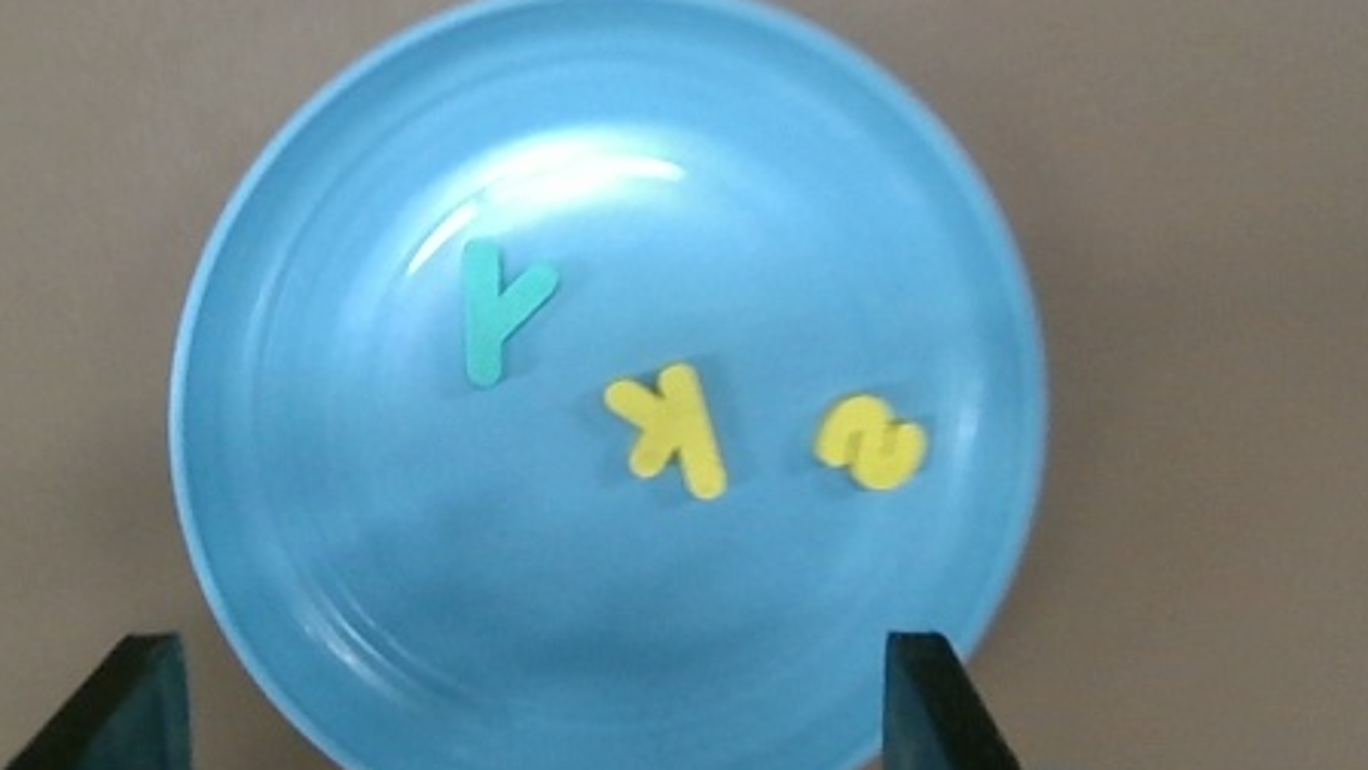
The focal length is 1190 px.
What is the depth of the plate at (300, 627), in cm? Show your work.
Actual size ≈ 19.8 cm
Opposite edges: (306, 738), (904, 89)
Size in pixels = sqrt((904 - 306)^2 + (738 - 89)^2) = 882 px
Distance = focal length * actual size / size in pixels = 1190 * 19.8 / 882 = 26.7 cm
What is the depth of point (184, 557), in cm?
28.3
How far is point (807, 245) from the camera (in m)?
0.29
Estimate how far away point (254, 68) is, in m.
0.28
